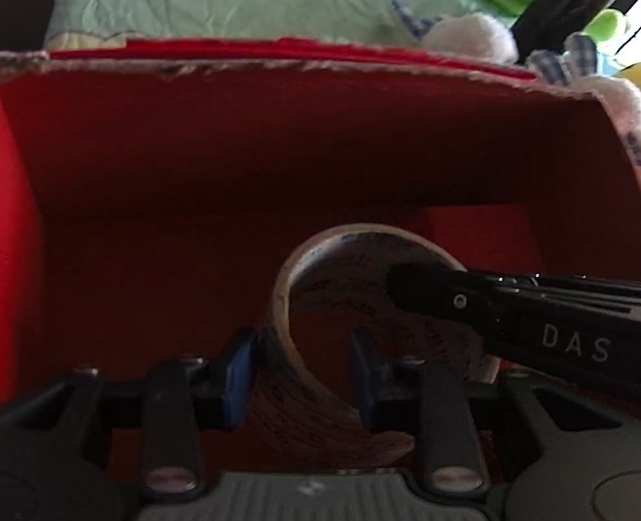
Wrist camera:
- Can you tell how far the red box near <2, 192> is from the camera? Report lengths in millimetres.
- About 145 millimetres from the camera.
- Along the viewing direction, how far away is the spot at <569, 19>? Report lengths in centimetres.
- Looks like 37.1 centimetres.
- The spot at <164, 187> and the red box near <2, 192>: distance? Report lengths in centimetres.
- approx 9.1 centimetres
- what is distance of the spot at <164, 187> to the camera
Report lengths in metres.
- It's roughly 0.227 metres from the lens.
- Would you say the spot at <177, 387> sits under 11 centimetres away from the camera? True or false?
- true
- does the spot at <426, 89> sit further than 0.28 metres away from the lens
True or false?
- false
